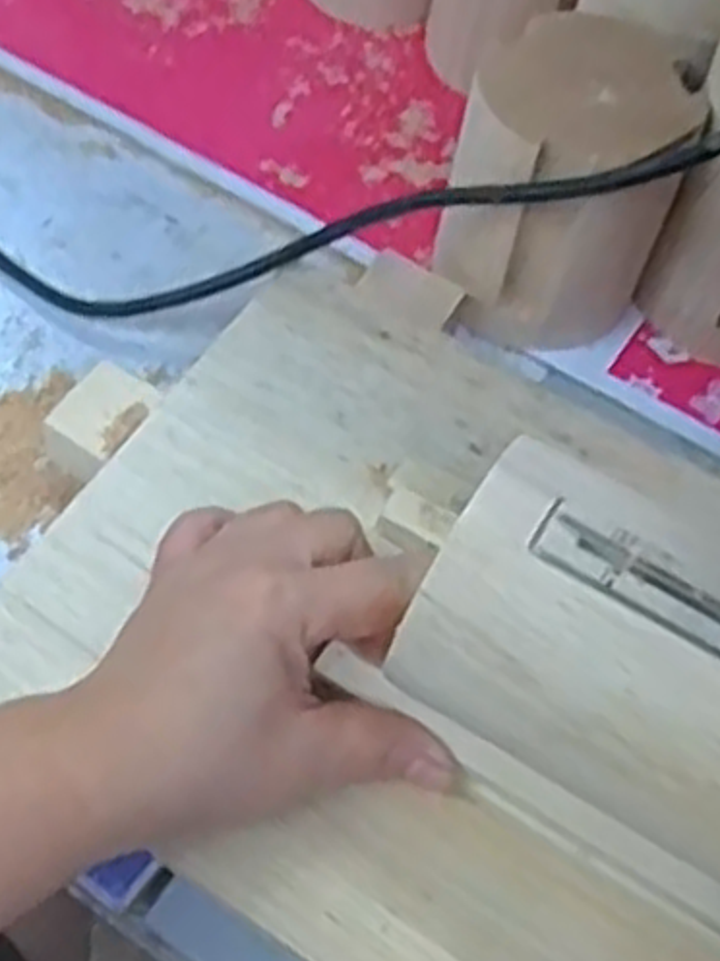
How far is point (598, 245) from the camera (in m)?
0.45
